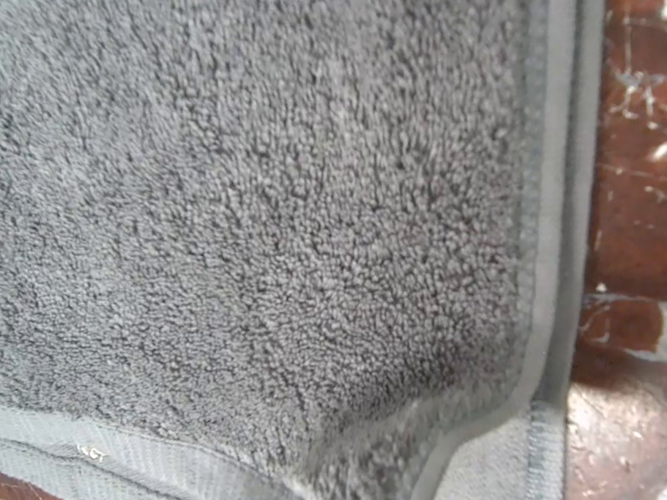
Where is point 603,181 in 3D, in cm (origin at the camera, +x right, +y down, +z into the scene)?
(5.7, -1.3, 9.8)

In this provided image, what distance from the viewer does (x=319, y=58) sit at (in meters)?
0.11

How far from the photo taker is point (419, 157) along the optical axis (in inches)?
4.25

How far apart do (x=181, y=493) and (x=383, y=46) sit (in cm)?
16.5

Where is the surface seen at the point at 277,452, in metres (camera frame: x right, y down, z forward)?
(-0.016, 0.058, 0.151)

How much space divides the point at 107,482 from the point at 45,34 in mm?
160

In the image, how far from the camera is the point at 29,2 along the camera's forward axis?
5.54 inches

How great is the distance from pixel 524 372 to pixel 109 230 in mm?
118

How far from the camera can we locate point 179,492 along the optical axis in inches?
7.51

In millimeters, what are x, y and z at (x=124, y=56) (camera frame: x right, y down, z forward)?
(-49, -43, 131)

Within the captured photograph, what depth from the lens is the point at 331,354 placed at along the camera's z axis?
0.13 metres

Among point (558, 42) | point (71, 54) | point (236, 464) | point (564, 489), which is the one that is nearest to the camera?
point (558, 42)

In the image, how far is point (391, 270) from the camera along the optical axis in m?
0.12

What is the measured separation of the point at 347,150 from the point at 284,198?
0.065 feet

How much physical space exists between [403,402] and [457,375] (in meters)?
0.02

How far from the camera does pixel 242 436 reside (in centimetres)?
15.4

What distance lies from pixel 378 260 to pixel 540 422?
5.6cm

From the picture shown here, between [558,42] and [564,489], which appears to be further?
[564,489]

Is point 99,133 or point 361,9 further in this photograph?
point 99,133

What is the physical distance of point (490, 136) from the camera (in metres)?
0.10

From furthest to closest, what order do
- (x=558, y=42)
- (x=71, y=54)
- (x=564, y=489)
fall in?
1. (x=71, y=54)
2. (x=564, y=489)
3. (x=558, y=42)

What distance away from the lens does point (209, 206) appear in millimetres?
132

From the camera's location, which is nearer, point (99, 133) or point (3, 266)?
point (99, 133)
